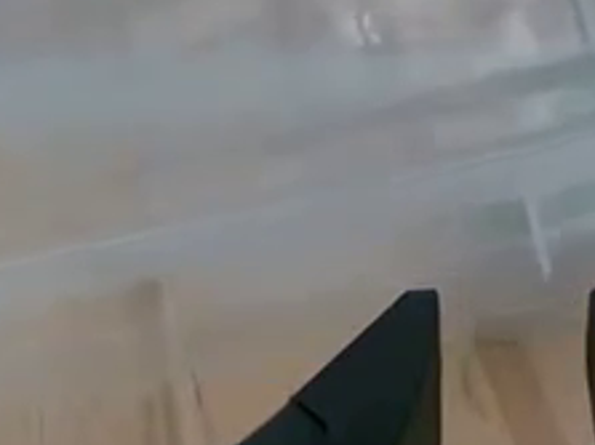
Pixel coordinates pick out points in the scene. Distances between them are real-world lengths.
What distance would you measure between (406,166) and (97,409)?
5.12 inches

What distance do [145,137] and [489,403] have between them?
170 millimetres

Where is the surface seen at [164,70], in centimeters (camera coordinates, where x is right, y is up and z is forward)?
(-5.3, 6.2, 36.3)

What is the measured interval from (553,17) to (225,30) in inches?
5.29

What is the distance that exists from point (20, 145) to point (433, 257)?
176mm

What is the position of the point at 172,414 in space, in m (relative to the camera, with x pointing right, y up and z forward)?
(-0.038, -0.060, 0.281)

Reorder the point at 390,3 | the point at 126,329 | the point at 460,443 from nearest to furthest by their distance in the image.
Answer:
the point at 460,443
the point at 126,329
the point at 390,3

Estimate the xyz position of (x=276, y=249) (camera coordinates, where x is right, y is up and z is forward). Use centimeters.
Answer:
(-0.6, -0.9, 30.4)

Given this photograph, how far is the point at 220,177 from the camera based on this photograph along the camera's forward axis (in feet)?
1.072

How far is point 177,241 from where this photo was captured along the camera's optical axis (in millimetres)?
316

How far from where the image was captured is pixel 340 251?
0.973 feet

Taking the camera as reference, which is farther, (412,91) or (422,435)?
(412,91)

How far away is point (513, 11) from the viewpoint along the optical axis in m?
0.334

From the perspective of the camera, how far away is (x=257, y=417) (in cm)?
27.3

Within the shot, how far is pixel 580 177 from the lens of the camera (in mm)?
288

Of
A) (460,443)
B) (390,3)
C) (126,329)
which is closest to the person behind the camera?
(460,443)

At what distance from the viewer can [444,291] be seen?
0.279m

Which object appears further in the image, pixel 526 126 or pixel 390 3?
pixel 390 3

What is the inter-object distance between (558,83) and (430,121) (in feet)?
0.163

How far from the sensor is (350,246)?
0.974 ft

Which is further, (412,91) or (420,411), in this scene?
(412,91)

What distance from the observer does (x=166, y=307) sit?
30.3 centimetres

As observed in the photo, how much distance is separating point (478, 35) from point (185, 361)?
0.164 m
